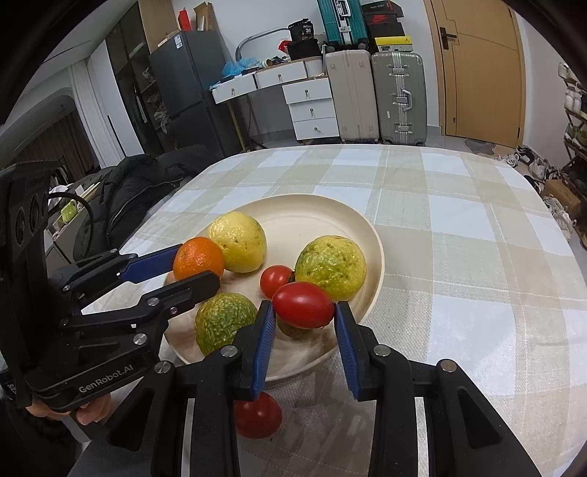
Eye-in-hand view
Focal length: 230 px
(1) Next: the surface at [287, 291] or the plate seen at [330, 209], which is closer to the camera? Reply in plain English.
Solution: Measured from the camera, the closer of the surface at [287, 291] and the plate seen at [330, 209] is the surface at [287, 291].
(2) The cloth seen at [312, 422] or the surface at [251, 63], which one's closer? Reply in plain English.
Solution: Between the surface at [251, 63] and the cloth seen at [312, 422], the one more in the foreground is the cloth seen at [312, 422].
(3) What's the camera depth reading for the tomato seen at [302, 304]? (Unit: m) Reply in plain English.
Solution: The tomato seen at [302, 304] sits 0.104 meters from the camera.
